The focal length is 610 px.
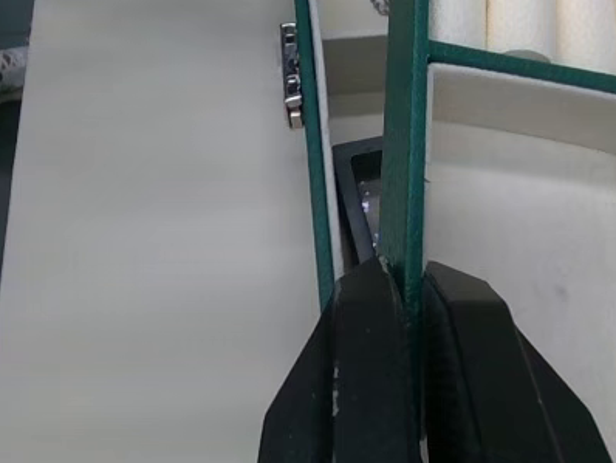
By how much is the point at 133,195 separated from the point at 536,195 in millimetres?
168

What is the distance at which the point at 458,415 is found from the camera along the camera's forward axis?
2.53 inches

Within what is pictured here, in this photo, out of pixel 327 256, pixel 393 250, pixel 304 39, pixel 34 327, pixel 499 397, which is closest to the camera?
pixel 499 397

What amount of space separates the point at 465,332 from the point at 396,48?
0.066 meters

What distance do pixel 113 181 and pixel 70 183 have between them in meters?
0.017

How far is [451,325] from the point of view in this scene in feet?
0.238

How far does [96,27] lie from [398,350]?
0.868 feet

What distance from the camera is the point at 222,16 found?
0.921 feet

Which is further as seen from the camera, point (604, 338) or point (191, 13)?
point (191, 13)

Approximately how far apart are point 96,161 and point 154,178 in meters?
0.026

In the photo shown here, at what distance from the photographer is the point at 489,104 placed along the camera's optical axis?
0.379 ft

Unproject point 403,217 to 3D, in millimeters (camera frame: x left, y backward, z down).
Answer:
(-16, -98, -2)

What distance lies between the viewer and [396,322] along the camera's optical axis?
0.073m

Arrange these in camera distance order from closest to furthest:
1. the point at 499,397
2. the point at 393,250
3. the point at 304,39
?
the point at 499,397 < the point at 393,250 < the point at 304,39

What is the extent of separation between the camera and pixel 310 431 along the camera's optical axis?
6.4 centimetres

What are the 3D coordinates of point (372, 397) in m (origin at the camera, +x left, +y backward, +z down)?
(-0.007, -0.063, 0.017)

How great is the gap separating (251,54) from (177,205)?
0.255 ft

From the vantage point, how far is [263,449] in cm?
6.5

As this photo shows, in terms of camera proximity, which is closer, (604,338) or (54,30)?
(604,338)

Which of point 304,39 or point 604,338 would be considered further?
point 304,39

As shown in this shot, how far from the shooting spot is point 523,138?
0.123 m

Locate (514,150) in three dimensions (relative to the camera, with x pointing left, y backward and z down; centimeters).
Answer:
(-4.2, -12.2, -1.6)

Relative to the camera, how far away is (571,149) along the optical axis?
12.3 cm
